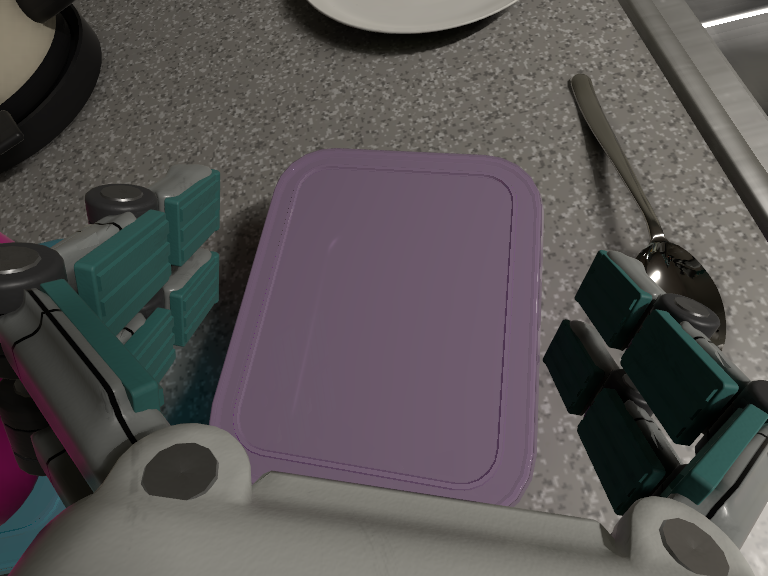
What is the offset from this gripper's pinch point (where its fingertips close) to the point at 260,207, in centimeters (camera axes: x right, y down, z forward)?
(-8.2, -4.6, 12.5)

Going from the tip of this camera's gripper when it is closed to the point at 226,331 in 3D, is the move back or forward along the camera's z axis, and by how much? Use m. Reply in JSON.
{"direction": "forward", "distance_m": 0.096}

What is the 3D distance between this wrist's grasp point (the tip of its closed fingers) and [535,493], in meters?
0.124

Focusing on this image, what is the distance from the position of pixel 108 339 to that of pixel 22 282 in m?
0.020

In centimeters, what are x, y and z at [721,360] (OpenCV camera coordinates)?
(7.6, 1.6, 9.8)

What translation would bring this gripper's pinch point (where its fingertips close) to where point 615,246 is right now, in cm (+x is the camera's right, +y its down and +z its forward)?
(11.9, -1.8, 8.7)

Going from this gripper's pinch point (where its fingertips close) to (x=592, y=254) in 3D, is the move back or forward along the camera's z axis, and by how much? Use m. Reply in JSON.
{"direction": "forward", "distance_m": 0.087}

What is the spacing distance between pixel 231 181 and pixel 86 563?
10.75 inches

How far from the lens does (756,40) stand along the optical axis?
1.592 feet

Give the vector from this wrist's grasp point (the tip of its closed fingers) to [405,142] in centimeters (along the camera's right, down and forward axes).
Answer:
(0.8, -8.8, 13.0)

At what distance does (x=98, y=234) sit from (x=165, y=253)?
1.7 cm

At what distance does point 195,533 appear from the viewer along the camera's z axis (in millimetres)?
42

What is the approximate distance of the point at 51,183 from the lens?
0.303m

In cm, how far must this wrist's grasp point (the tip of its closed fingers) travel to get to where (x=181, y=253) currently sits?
6.7

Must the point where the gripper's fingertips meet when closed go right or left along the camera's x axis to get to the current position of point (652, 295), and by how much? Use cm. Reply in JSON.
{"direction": "right", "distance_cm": 6.8}

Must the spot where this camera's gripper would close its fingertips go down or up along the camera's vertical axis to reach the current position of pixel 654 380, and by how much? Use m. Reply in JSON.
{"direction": "down", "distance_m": 0.027}

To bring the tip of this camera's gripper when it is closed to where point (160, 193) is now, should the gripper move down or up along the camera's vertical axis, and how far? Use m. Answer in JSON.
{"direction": "up", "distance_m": 0.019}

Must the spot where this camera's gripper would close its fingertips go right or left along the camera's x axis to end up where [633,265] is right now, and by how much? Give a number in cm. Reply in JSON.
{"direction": "right", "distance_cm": 7.0}

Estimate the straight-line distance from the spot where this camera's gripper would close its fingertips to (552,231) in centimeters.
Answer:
13.2

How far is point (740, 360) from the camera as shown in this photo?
0.678 ft
